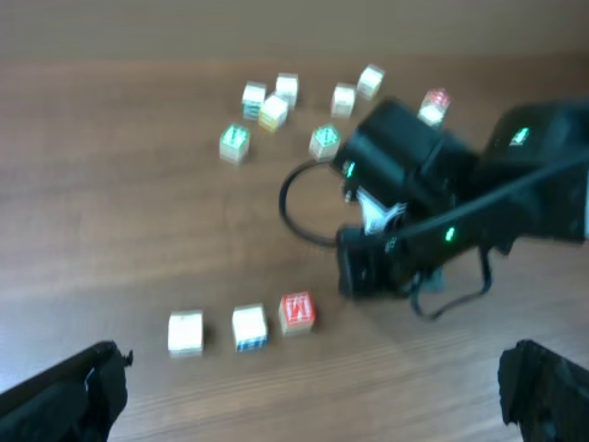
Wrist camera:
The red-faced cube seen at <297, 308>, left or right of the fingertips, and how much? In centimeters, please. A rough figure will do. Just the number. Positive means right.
-2

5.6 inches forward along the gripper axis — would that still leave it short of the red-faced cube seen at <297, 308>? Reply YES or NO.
YES

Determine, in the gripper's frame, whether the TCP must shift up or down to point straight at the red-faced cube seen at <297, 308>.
down

